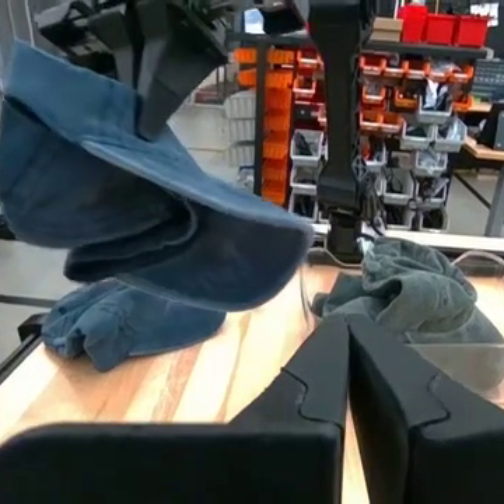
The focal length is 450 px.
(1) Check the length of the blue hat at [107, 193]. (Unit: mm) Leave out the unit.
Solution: 178
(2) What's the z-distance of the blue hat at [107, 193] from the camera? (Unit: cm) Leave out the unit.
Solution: 27.1
